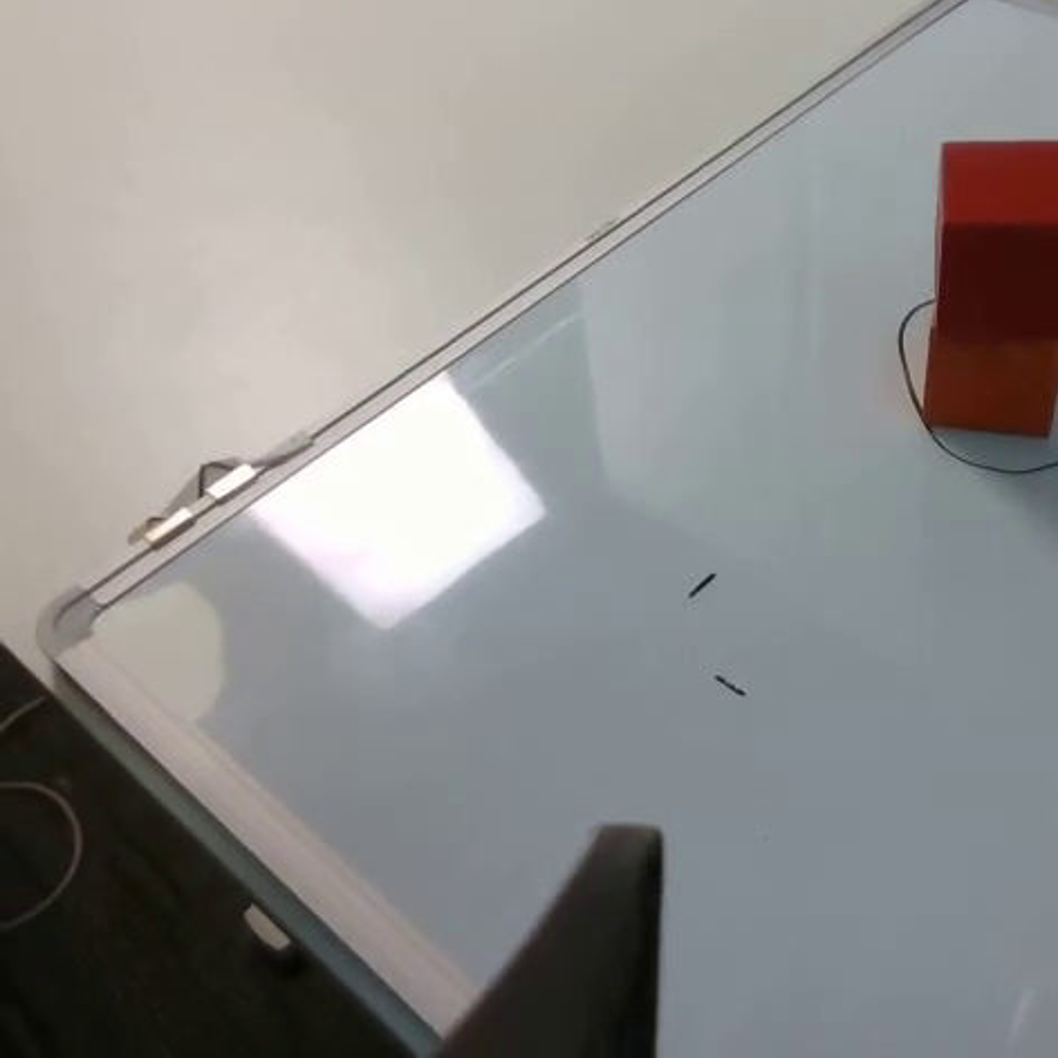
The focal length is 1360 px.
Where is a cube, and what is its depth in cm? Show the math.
Pixel: (1018, 205)
Endpoints: (1015, 142), (1015, 339)
Size in pixels = 339 - 142 = 197 px
Real size ~ 6.7 cm
Depth = focal length * real size / size in pixels = 1360 * 6.7 / 197 = 46.3 cm
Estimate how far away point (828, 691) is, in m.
0.455
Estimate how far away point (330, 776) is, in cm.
44.8
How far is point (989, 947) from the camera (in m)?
0.395
